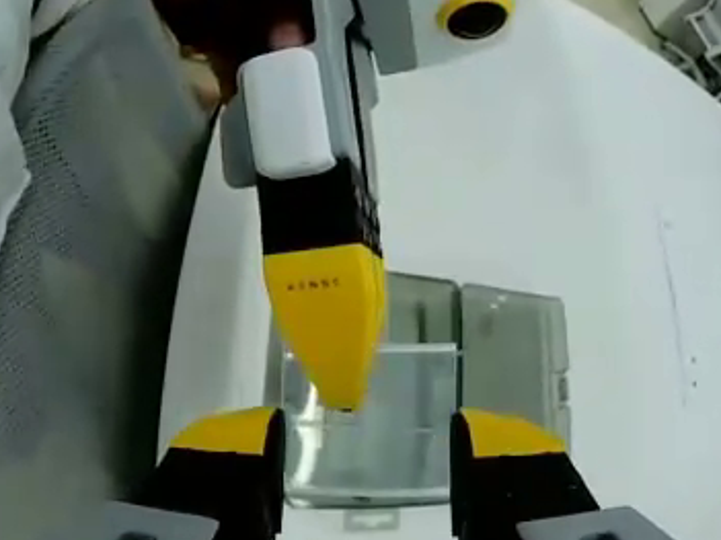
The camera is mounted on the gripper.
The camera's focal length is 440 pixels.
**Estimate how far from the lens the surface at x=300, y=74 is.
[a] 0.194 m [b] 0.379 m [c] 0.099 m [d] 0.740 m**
[c]

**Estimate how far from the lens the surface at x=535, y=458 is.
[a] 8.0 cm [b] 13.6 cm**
[a]

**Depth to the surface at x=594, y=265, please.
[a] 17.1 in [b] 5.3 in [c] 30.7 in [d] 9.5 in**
[a]

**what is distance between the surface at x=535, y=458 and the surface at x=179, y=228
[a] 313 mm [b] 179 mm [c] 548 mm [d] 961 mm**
[a]

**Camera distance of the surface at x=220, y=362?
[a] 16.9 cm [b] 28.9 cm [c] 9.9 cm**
[b]

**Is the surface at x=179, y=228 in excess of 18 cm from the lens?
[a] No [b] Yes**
[b]

